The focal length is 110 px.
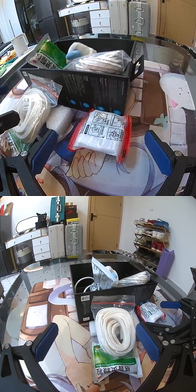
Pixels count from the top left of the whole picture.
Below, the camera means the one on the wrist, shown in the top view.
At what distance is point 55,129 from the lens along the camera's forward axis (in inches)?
4.83

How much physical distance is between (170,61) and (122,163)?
30.6cm

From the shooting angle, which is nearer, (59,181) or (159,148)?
(159,148)

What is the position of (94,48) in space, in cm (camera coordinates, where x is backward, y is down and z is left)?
(-19.8, -9.9, 0.7)

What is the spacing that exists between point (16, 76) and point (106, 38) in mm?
341

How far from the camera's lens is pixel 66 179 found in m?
0.096

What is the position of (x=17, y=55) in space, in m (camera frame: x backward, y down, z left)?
(-0.835, -0.462, 0.867)

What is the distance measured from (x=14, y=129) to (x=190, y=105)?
29.9 centimetres

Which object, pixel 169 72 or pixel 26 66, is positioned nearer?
pixel 26 66

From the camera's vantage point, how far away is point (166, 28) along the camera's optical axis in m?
1.451

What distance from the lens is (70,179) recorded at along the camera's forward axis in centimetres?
9.6

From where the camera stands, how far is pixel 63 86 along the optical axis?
0.133m

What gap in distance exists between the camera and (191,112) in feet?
0.432

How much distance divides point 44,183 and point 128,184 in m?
0.104

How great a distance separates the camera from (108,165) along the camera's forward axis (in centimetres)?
10.5

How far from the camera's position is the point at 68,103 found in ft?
0.529

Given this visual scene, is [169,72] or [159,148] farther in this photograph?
[169,72]
